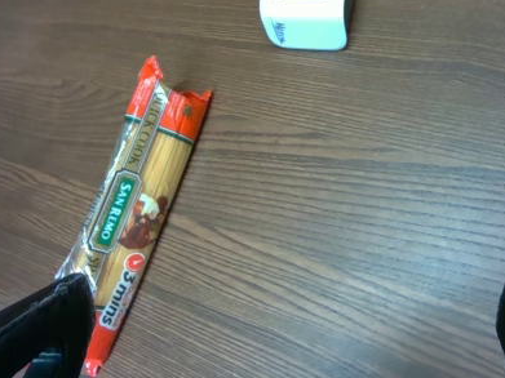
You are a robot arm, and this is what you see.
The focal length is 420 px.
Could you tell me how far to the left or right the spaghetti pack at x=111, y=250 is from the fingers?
To line the gripper up with the spaghetti pack, it needs to move 17.6 cm left.
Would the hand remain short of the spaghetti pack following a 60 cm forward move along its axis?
no
